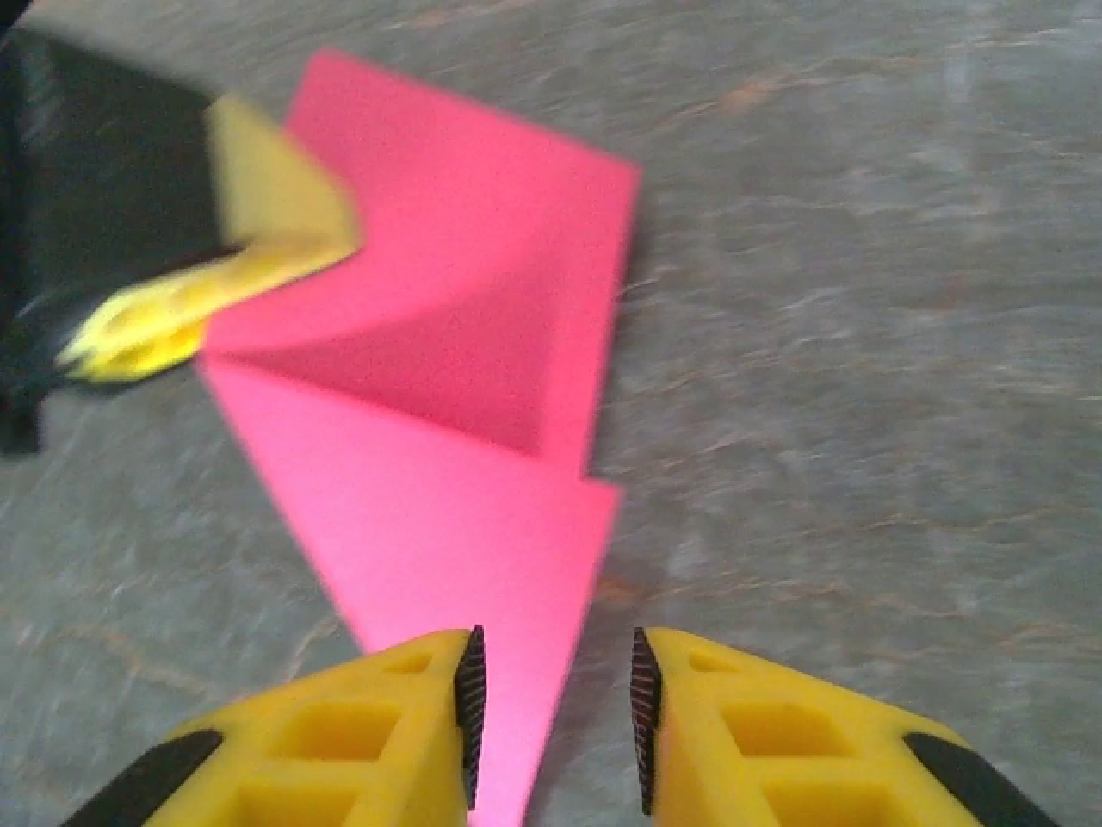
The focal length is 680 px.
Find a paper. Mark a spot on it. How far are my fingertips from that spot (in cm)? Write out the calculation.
Where the fingertips would meet: pixel (560, 661), depth ≈ 9.3 cm
Paper: pixel (407, 395), depth ≈ 15.5 cm
Forward = object depth − fingertip depth = 15.5 − 9.3 = 6.2 cm
Right of the fingertips ≈ -3.5 cm
Down from the fingertips ≈ -3.8 cm
Straight-line distance = √(forward² + right² + down²) = √(6.2² + (-3.5)² + (-3.8)²) = 8.1 cm
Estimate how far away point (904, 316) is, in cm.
17.4
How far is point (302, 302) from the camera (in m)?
0.154
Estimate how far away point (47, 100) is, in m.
0.122
